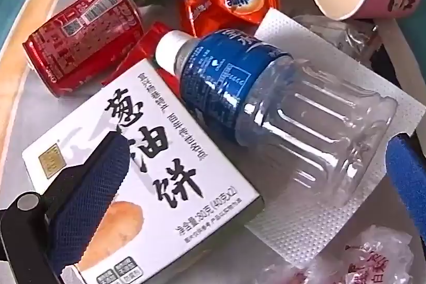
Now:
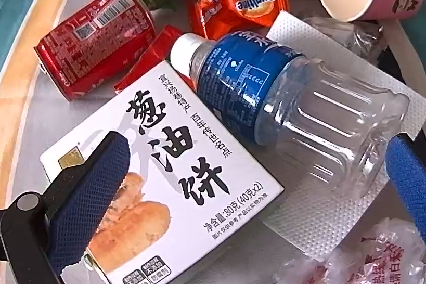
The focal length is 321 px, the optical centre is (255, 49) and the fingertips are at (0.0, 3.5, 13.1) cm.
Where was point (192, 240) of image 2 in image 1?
[164, 243]
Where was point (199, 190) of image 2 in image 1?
[173, 192]
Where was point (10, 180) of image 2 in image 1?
out of view
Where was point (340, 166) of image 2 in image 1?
[322, 172]
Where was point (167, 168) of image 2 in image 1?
[141, 168]
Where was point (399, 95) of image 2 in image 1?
[386, 99]
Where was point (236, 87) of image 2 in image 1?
[217, 86]
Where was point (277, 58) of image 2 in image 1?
[260, 57]
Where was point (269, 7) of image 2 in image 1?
[259, 4]
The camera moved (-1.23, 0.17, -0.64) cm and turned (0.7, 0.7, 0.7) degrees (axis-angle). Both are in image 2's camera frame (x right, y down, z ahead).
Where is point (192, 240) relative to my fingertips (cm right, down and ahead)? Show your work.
Same point in image 1: (164, 243)
Lens distortion: too large to triangulate
Depth ≈ 12.6 cm
Right of the camera ≈ -2.9 cm
Down from the camera ≈ 8.8 cm
Offset = (right, down, depth) - fingertips = (-2.9, 8.8, 12.6) - (0.0, 3.5, 13.1) = (-2.9, 5.3, -0.5) cm
Between the fingers? no
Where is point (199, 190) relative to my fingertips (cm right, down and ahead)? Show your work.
Same point in image 1: (173, 192)
Lens distortion: too large to triangulate
Depth ≈ 13.9 cm
Right of the camera ≈ -2.6 cm
Down from the camera ≈ 6.6 cm
Offset = (right, down, depth) - fingertips = (-2.6, 6.6, 13.9) - (0.0, 3.5, 13.1) = (-2.6, 3.1, 0.8) cm
Between the fingers? no
